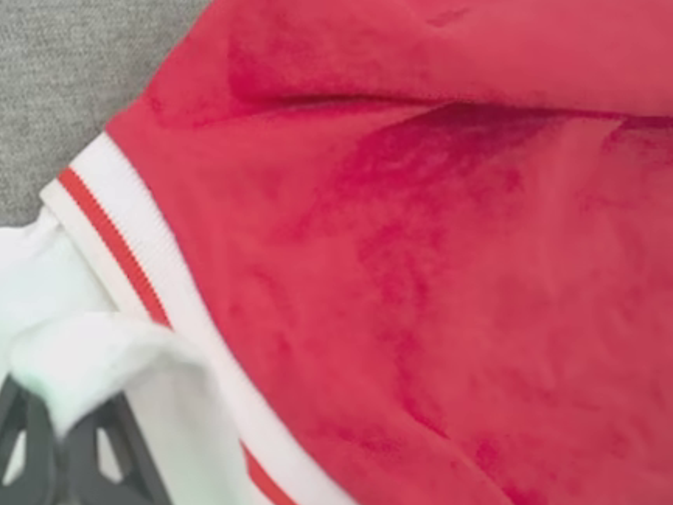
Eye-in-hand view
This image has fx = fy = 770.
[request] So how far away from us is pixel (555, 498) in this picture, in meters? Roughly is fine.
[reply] 0.18 m.
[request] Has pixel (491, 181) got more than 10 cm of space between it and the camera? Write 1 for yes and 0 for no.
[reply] 1
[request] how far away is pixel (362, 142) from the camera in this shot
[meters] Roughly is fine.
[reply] 0.18 m.
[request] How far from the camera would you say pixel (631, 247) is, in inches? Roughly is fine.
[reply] 9 in.
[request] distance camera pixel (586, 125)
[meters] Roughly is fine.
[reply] 0.22 m.
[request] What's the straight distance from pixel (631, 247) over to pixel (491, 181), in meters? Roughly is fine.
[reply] 0.04 m.
